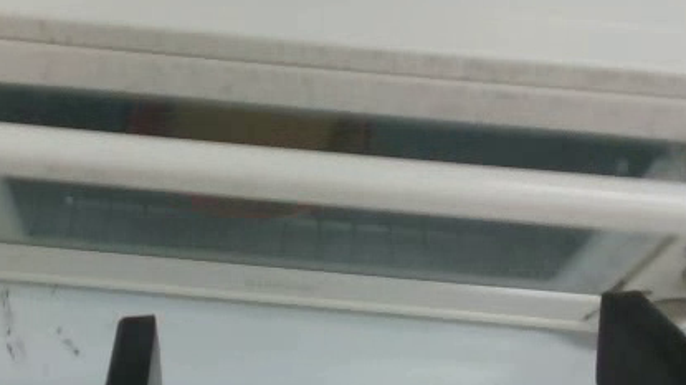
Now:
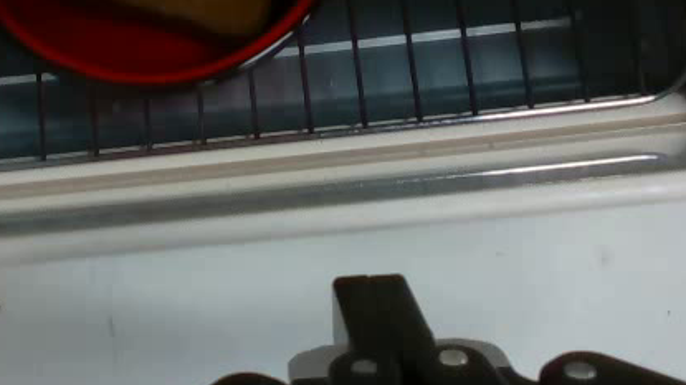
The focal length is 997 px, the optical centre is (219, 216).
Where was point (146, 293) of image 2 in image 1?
[182, 362]
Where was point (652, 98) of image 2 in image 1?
[539, 291]
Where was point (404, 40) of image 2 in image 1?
[385, 226]
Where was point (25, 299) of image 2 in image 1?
[97, 351]
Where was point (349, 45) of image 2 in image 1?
[349, 222]
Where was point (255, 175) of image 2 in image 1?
[275, 291]
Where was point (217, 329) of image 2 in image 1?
out of view
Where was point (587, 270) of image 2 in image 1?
out of view
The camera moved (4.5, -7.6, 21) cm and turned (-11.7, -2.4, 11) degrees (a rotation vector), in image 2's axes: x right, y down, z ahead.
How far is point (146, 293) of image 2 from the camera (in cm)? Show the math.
Match in image 1: (182, 362)
Lens distortion: small
With the camera's turn undone = (182, 362) rotated by (11.7, 2.4, -11) degrees = (233, 159)
Shift in y = 159 - 293 = -134 px
Pixels from centre = 159 - 216 = -57 px
Depth = (focal length * move down - pixels from centre * move ahead) / shift = (997 * (-7.6) - (-57) * 21) / (-134) = (-7577.2 - (-1197)) / (-134) = -6380.2 / (-134) = 47.6 cm
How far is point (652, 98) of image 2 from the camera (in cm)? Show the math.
Match in image 1: (539, 291)
Lens distortion: small
With the camera's turn undone = (539, 291) rotated by (11.7, 2.4, -11) degrees = (579, 19)
Shift in y = 19 - 98 = -79 px
Pixels from centre = 19 - 216 = -197 px
Depth = (focal length * move down - pixels from centre * move ahead) / shift = (997 * (-7.6) - (-197) * 21) / (-79) = (-7577.2 - (-4137)) / (-79) = -3440.2 / (-79) = 43.5 cm
